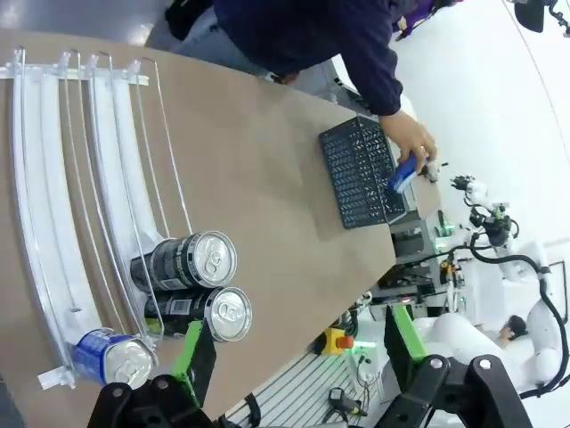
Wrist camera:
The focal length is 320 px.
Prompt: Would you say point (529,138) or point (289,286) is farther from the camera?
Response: point (529,138)

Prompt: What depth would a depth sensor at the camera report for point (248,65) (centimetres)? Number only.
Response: 72.0

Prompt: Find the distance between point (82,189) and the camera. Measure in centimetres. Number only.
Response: 33.7

